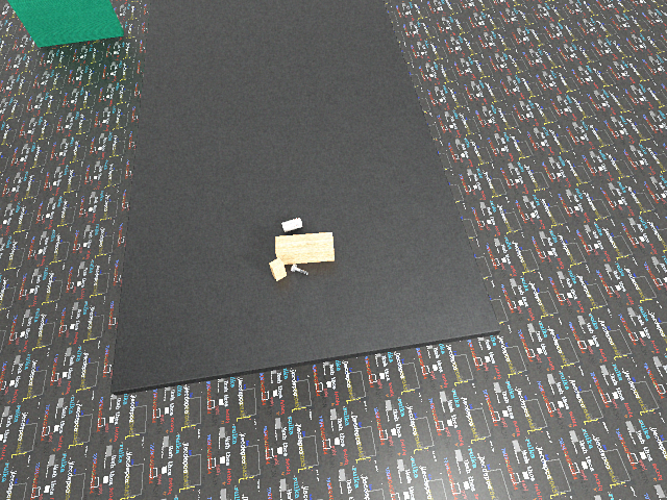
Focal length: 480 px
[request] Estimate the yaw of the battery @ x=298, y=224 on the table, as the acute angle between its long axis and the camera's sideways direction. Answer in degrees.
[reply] 19
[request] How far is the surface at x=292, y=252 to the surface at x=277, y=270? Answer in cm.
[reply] 5.6
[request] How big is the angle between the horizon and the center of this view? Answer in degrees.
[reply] 58
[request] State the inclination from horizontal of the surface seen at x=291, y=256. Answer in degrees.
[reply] 89
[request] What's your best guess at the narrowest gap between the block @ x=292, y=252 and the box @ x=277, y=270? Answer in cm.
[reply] 1.6
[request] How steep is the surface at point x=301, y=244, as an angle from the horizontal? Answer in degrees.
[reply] 0
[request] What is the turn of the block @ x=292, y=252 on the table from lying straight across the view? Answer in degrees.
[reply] 4
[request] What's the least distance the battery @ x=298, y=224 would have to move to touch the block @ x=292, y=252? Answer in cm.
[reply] 4.5
